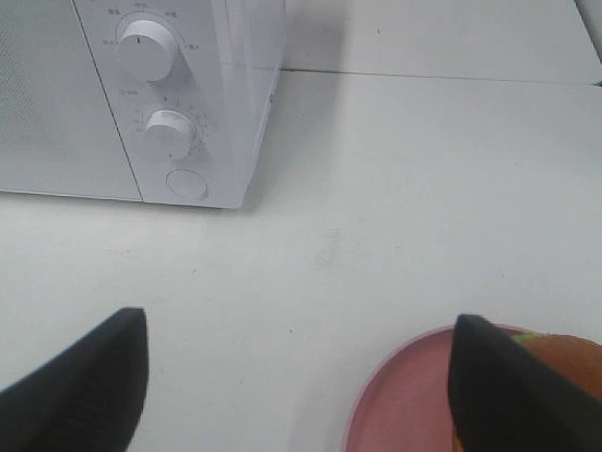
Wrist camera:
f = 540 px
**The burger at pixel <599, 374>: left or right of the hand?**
right

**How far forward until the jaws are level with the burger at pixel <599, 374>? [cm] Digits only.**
13.4

